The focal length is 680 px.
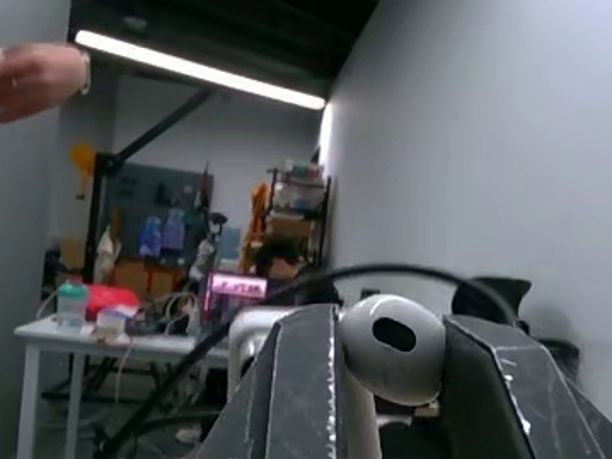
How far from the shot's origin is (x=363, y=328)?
3.84 inches

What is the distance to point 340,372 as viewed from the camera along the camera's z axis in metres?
0.078

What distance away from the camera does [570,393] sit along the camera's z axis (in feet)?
0.225

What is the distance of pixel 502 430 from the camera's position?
0.067 metres

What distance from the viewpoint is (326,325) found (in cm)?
8.7

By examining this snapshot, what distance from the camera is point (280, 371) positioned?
2.93 inches

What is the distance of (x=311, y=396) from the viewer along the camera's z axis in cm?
7.0
